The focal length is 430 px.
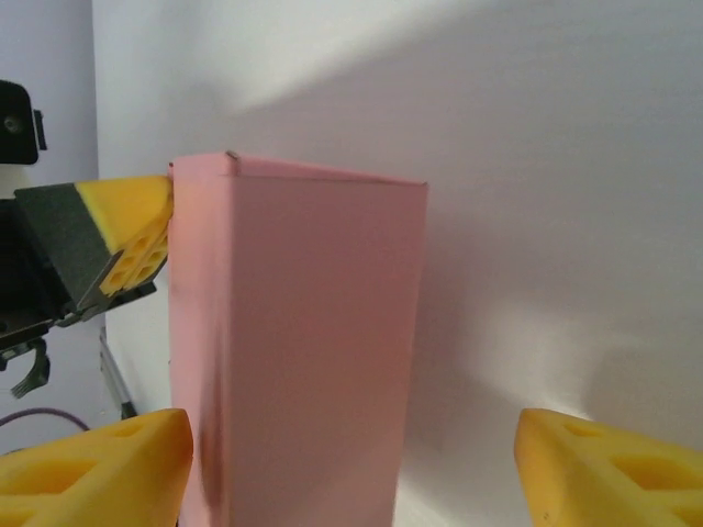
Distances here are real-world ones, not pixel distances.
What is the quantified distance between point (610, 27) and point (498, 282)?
6.0 centimetres

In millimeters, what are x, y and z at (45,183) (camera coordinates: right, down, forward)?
(-430, -110, 593)

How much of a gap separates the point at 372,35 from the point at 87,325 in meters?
0.702

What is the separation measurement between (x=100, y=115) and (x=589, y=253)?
2.116 ft

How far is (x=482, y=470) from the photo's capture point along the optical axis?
119 mm

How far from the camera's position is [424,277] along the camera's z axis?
131 millimetres

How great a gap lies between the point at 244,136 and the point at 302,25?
0.229ft

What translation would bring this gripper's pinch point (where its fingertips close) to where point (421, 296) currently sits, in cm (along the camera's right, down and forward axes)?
(2.0, -2.5, 3.9)

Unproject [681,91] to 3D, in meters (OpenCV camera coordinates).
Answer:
(0.059, -0.031, 0.077)

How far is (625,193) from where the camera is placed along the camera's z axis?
8.5 cm

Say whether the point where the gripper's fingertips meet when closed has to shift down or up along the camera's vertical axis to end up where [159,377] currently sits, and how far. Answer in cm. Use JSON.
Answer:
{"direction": "down", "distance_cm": 7.7}

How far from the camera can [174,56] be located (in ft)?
1.012

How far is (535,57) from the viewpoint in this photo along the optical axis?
0.097 m

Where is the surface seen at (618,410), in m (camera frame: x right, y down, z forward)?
(0.056, 0.031, 0.089)

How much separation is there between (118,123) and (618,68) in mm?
523

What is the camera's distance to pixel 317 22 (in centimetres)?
16.3

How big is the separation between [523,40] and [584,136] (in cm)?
2.8

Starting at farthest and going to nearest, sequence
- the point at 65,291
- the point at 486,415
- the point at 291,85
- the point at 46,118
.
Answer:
1. the point at 46,118
2. the point at 65,291
3. the point at 291,85
4. the point at 486,415

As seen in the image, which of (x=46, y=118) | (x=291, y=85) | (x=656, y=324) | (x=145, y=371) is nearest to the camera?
(x=656, y=324)

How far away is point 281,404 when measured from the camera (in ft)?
0.261

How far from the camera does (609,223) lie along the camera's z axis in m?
0.088

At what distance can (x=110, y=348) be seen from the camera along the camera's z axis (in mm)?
655

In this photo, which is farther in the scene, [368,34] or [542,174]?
[368,34]

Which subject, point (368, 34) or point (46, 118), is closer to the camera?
point (368, 34)

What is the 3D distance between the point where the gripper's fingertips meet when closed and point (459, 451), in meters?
0.047

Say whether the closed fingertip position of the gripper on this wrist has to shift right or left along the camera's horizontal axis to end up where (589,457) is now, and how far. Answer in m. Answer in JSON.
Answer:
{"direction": "right", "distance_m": 0.037}
